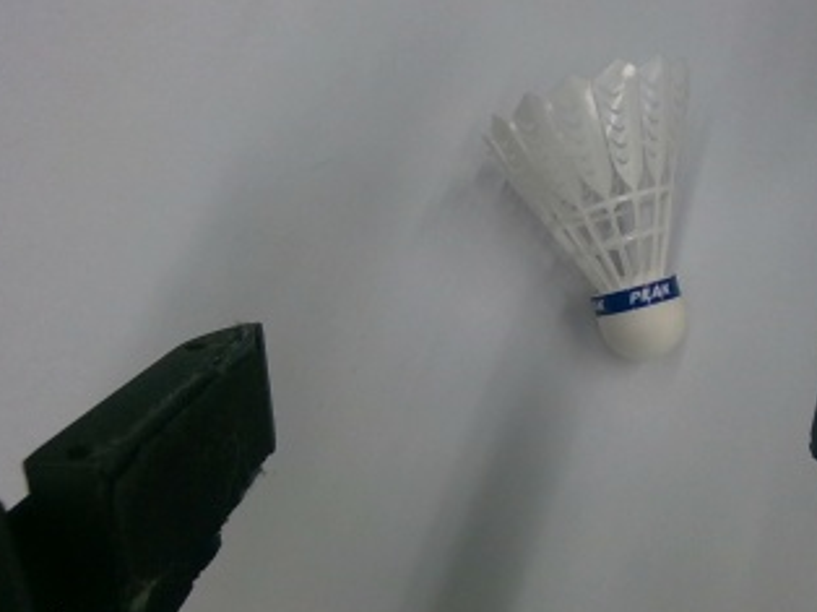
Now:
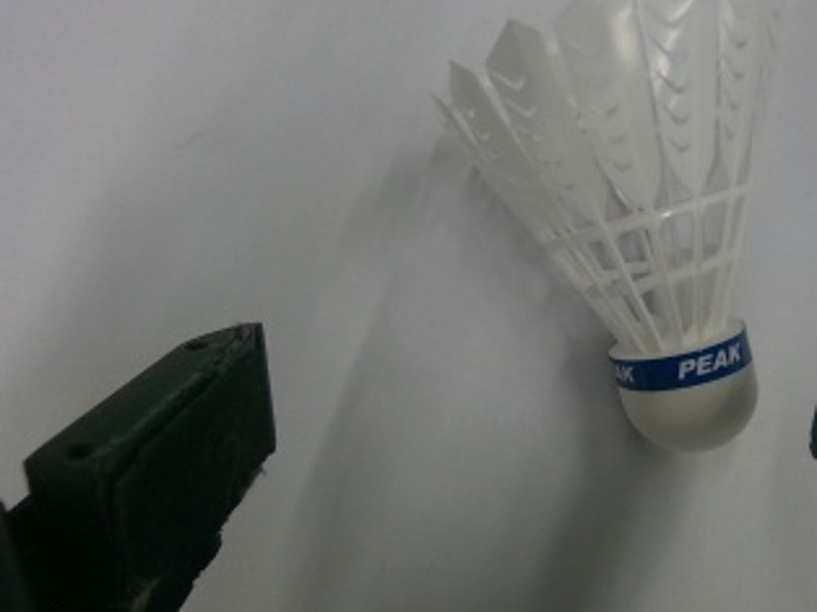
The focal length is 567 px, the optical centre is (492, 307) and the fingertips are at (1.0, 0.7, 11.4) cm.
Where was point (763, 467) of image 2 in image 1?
[700, 378]
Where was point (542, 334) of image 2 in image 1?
[549, 291]
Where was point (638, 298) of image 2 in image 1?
[604, 254]
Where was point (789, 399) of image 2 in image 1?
[723, 330]
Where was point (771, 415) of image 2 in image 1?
[705, 344]
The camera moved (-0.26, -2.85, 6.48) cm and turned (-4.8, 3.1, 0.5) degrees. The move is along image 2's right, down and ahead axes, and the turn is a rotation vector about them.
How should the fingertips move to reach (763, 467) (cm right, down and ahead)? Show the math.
Match in image 1: (700, 378)
Lens distortion: small
Without the rotation = (700, 378) rotated by (4.8, -3.1, -0.5) degrees = (665, 328)
Disparity in y = 328 - 467 = -139 px
Pixels from centre = 328 - 307 = 21 px
Depth = (focal length * move down - pixels from centre * move ahead) / disparity = (567 * (-2.85) - 21 * 6.48) / (-139) = (-1615.95 - 136.08) / (-139) = -1752.03 / (-139) = 12.6 cm
Right of the camera = (x - centre x) * depth / focal length = (763 - 492) * 12.6 / 567 = 6.0 cm
Down from the camera = (y - centre y) * depth / focal length = (467 - 307) * 12.6 / 567 = 3.6 cm
Offset = (right, down, depth) - fingertips = (6.0, 3.6, 12.6) - (1.0, 0.7, 11.4) = (5.0, 2.9, 1.2) cm
Between the fingers? no
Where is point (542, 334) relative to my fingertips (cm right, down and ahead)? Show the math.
Match in image 1: (549, 291)
Lens distortion: small
Without the rotation = (549, 291) rotated by (4.8, -3.1, -0.5) degrees = (518, 243)
Disparity in y = 243 - 334 = -91 px
Pixels from centre = 243 - 307 = -64 px
Depth = (focal length * move down - pixels from centre * move ahead) / disparity = (567 * (-2.85) - (-64) * 6.48) / (-91) = (-1615.95 - (-414.72)) / (-91) = -1201.23 / (-91) = 13.2 cm
Right of the camera = (x - centre x) * depth / focal length = (542 - 492) * 13.2 / 567 = 1.2 cm
Down from the camera = (y - centre y) * depth / focal length = (334 - 307) * 13.2 / 567 = 0.6 cm
Offset = (right, down, depth) - fingertips = (1.2, 0.6, 13.2) - (1.0, 0.7, 11.4) = (0.2, -0.1, 1.8) cm
Between the fingers? no
